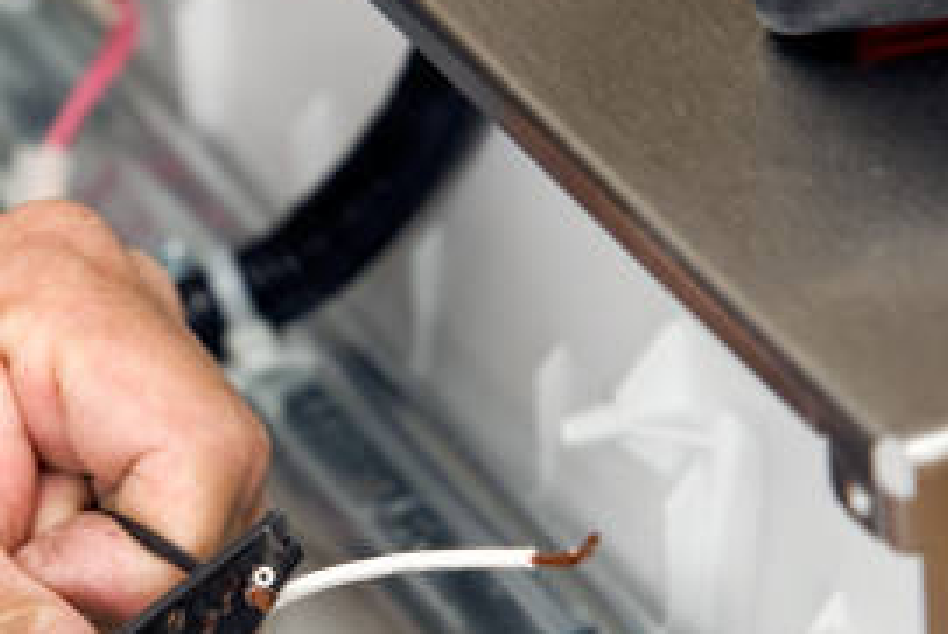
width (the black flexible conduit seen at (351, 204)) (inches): 0.8
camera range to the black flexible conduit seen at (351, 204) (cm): 93.1
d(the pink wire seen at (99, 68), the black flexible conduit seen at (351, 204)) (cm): 15.4
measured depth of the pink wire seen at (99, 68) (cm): 106.2
